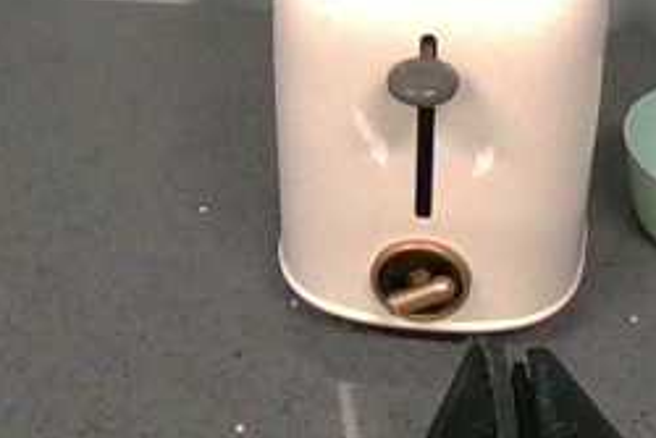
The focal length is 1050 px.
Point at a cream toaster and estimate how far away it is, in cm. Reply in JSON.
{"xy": [436, 61], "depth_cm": 35.4}
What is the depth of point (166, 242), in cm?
50.4
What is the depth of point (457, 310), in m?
0.421
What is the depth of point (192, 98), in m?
0.628
